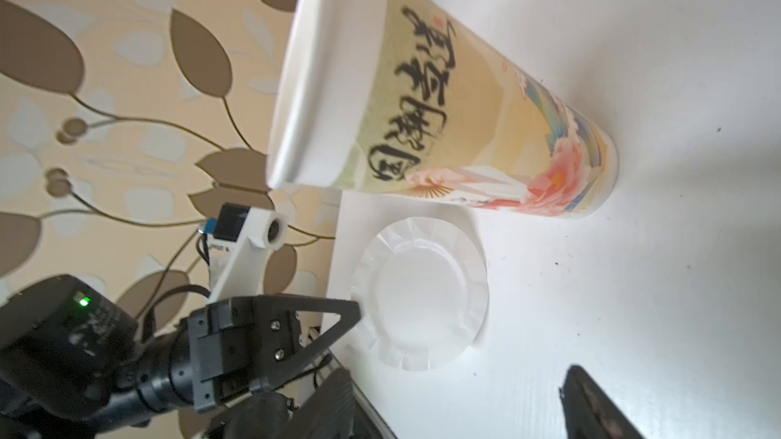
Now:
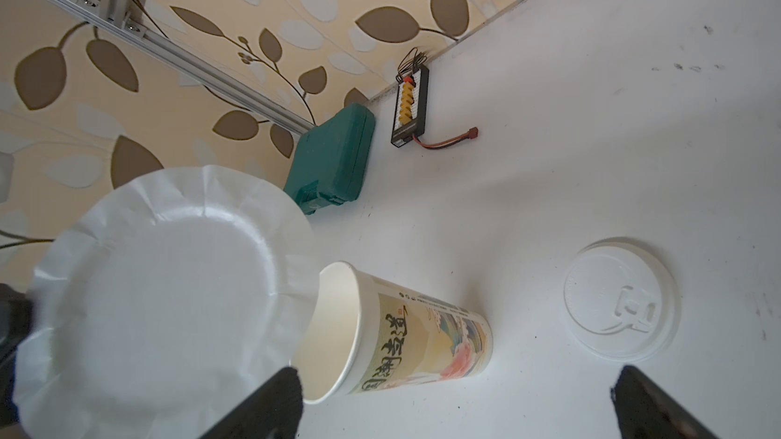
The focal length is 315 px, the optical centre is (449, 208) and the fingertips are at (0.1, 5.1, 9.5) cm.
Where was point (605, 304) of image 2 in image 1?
out of view
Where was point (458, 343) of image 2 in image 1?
[560, 135]
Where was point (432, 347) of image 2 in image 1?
[510, 123]
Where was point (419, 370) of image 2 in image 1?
[486, 160]
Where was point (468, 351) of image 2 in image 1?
[577, 159]
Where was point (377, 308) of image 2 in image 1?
out of view
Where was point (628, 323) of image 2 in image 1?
out of view
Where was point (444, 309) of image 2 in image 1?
[532, 79]
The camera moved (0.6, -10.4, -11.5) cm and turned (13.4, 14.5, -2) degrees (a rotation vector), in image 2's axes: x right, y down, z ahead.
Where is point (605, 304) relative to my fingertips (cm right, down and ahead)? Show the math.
Match in image 1: out of view, so can't triangulate
Estimated depth ≈ 25.7 cm
Right of the camera ≈ 12.7 cm
Down from the camera ≈ 7.3 cm
From the fingertips = (right, down, depth) - fingertips = (12.7, 7.3, 25.7) - (0.1, 5.1, 9.5) = (12.6, 2.2, 16.2) cm
Between the fingers? no
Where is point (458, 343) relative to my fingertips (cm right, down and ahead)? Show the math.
Match in image 1: (560, 135)
Lens distortion: small, but non-square pixels can throw off triangulation
Estimated depth ≈ 27.6 cm
Right of the camera ≈ 0.8 cm
Down from the camera ≈ 11.0 cm
From the fingertips = (right, down, depth) - fingertips = (0.8, 11.0, 27.6) - (0.1, 5.1, 9.5) = (0.7, 5.9, 18.1) cm
Between the fingers? no
